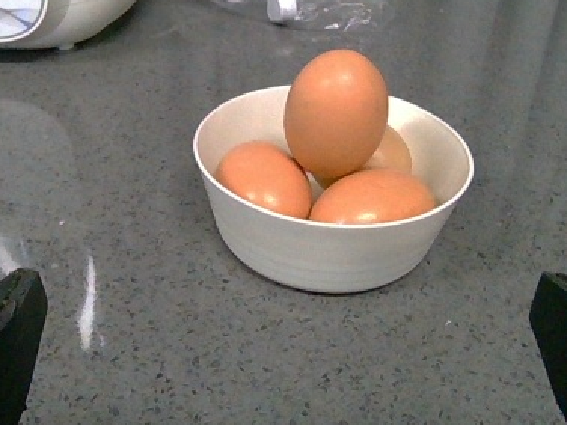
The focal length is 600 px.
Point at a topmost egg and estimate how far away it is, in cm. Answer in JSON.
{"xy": [337, 107], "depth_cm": 23.5}
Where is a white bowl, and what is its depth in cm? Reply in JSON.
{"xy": [306, 255], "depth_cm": 22.8}
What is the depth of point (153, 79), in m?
0.438
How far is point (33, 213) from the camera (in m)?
0.295
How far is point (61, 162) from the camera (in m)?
0.338
